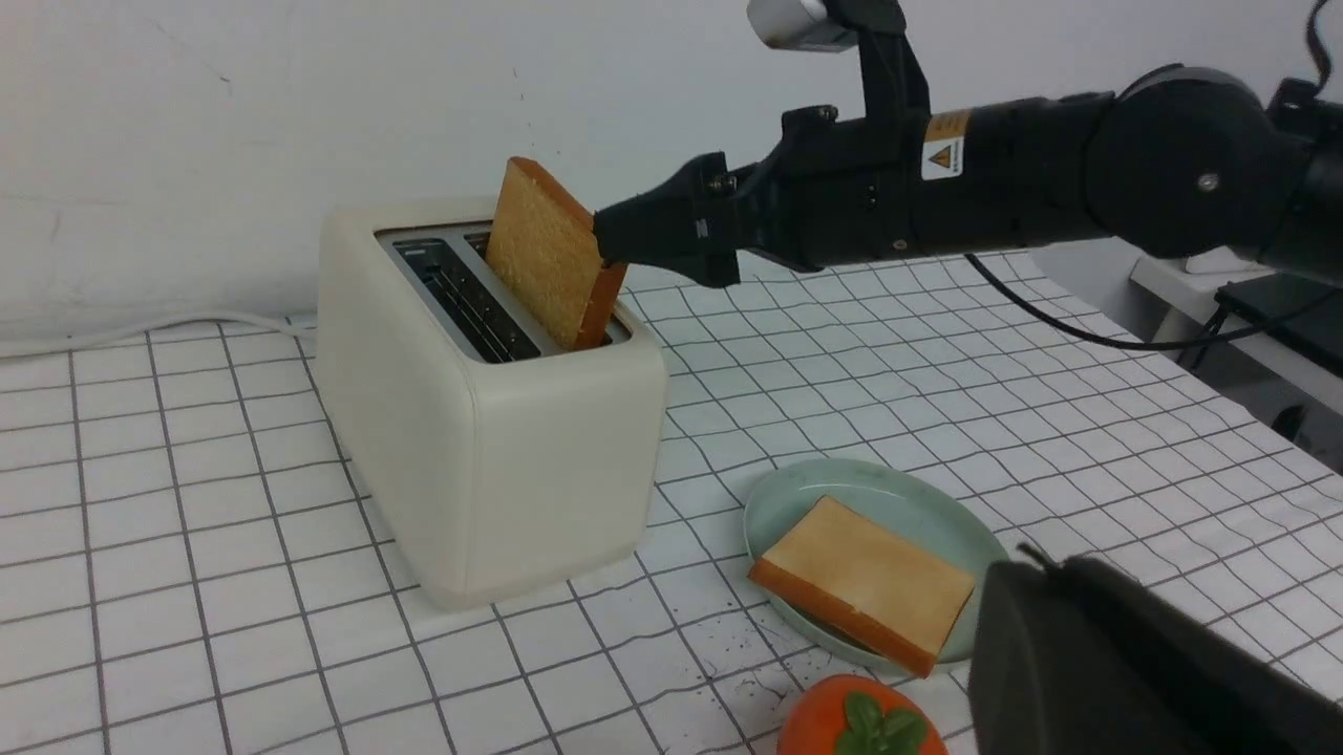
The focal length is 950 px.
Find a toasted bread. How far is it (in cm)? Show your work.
Location: (846, 569)
Edge pixels: (784, 535), (950, 629)
Span in the image = sqrt((950 - 784)**2 + (629 - 535)**2) = 191 px
Real span ~ 11.2 cm
Distance = focal length * real span / span in the image = 950 * 11.2 / 191 = 55.7 cm
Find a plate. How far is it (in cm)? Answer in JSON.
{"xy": [878, 491], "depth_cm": 70.2}
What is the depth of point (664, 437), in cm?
73.1
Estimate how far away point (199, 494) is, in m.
0.585
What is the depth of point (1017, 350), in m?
0.972
